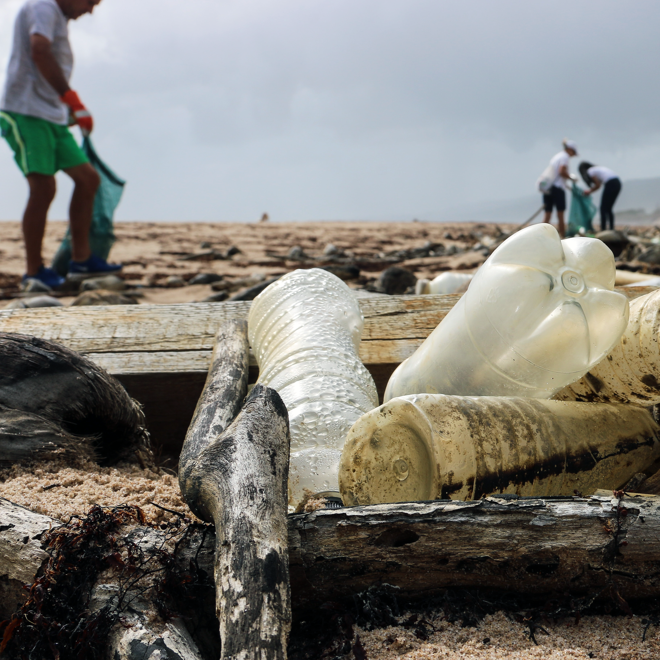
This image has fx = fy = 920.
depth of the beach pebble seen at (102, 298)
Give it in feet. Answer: 12
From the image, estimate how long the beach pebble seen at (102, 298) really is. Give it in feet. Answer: 1
